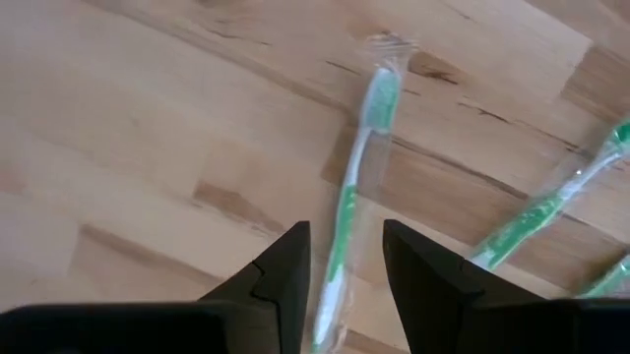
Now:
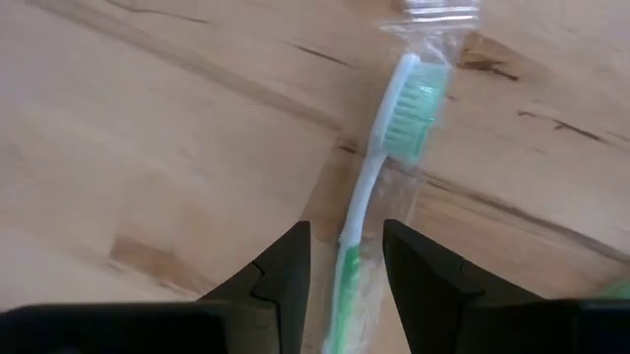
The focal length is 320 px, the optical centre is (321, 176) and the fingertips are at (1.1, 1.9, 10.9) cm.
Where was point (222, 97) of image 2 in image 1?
[276, 91]
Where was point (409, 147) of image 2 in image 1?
[382, 123]
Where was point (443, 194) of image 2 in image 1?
[410, 153]
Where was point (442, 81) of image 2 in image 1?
[397, 84]
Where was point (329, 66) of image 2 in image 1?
[344, 73]
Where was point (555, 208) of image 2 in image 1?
[482, 164]
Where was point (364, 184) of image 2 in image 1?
[358, 146]
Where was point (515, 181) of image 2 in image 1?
[457, 146]
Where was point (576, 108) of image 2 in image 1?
[491, 102]
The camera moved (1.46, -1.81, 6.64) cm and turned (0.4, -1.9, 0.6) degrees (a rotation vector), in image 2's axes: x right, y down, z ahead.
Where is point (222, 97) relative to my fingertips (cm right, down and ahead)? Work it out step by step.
Same point in image 1: (276, 91)
Lens distortion: small
Corrected for the turn = (276, 91) rotated by (-0.4, 1.9, -0.6) degrees = (286, 94)
Disparity in x = 286 - 222 = 64 px
Pixels from centre = 286 - 321 = -35 px
Depth = (focal length * move right - pixels from centre * move ahead) / disparity = (320 * 1.46 - (-35) * 6.64) / 64 = (467.2 - (-232.4)) / 64 = 699.6 / 64 = 10.9 cm
Right of the camera = (x - centre x) * depth / focal length = (222 - 321) * 10.9 / 320 = -3.4 cm
Down from the camera = (y - centre y) * depth / focal length = (97 - 176) * 10.9 / 320 = -2.7 cm
Offset = (right, down, depth) - fingertips = (-3.4, -2.7, 10.9) - (1.1, 1.9, 10.9) = (-4.5, -4.6, 0.0) cm
Between the fingers? no
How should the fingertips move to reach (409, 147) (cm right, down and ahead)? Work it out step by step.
Same point in image 1: (382, 123)
Lens distortion: small
Corrected for the turn = (382, 123) rotated by (-0.4, 1.9, -0.6) degrees = (392, 124)
Disparity in y = 124 - 147 = -23 px
Pixels from centre = 124 - 176 = -52 px
Depth = (focal length * move down - pixels from centre * move ahead) / disparity = (320 * (-1.81) - (-52) * 6.64) / (-23) = (-579.2 - (-345.28)) / (-23) = -233.92 / (-23) = 10.2 cm
Right of the camera = (x - centre x) * depth / focal length = (409 - 321) * 10.2 / 320 = 2.8 cm
Down from the camera = (y - centre y) * depth / focal length = (147 - 176) * 10.2 / 320 = -0.9 cm
Offset = (right, down, depth) - fingertips = (2.8, -0.9, 10.2) - (1.1, 1.9, 10.9) = (1.7, -2.8, -0.7) cm
Between the fingers? no
